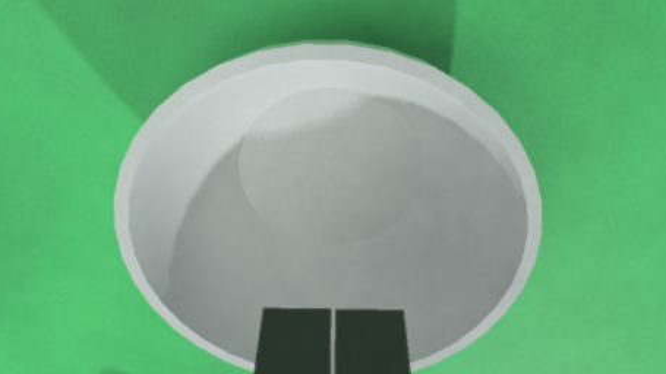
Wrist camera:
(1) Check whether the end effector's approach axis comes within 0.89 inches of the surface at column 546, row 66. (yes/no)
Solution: no
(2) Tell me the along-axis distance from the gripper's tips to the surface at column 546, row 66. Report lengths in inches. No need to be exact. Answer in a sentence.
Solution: That'd be 3 inches.
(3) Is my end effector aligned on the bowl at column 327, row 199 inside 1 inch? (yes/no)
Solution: yes
